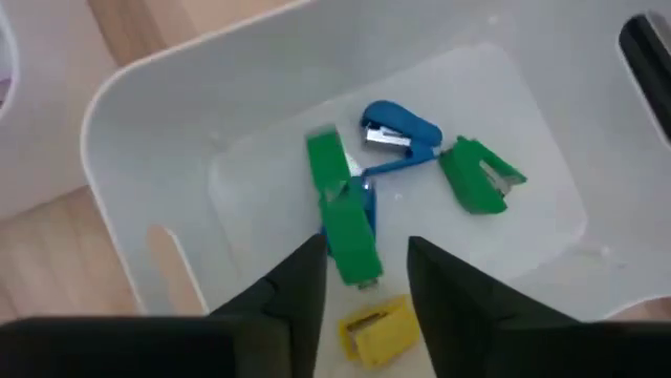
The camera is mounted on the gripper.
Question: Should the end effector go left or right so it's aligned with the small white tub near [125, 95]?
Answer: left

